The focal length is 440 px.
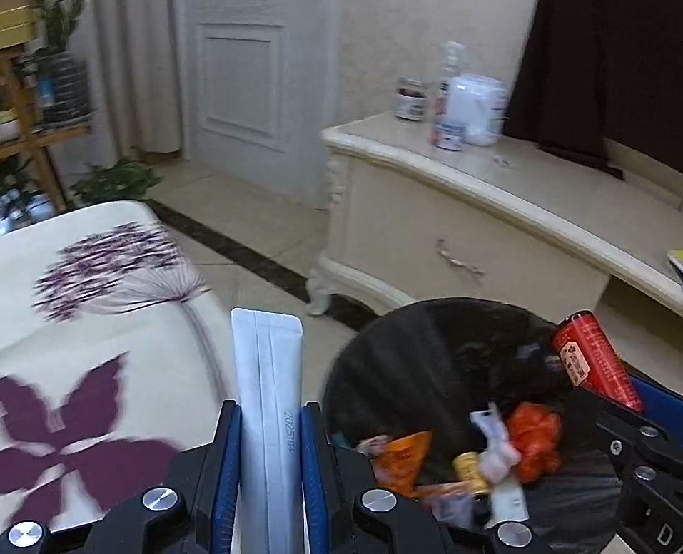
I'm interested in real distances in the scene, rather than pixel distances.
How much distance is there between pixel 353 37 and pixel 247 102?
0.59 meters

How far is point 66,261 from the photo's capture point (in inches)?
11.16

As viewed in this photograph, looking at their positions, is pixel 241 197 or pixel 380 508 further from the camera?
pixel 241 197

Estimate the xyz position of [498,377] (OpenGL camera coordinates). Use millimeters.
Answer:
(164, -99, -426)

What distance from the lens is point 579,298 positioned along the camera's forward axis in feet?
2.42

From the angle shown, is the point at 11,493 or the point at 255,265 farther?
the point at 255,265

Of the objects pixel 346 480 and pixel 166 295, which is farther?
pixel 166 295

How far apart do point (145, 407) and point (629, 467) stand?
0.20 metres

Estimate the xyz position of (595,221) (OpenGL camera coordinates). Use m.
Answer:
(0.484, 0.111, -0.731)

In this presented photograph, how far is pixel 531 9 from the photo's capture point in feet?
3.26

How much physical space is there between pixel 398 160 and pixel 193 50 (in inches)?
57.01

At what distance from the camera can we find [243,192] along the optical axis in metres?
1.84

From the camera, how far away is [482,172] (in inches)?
32.33

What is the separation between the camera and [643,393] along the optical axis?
14.6cm

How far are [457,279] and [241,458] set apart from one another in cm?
86.1

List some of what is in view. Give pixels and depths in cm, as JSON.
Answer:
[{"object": "silver sachet", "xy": [270, 419], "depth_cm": 11.5}]

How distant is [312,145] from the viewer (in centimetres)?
166.0

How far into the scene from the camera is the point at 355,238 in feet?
3.45
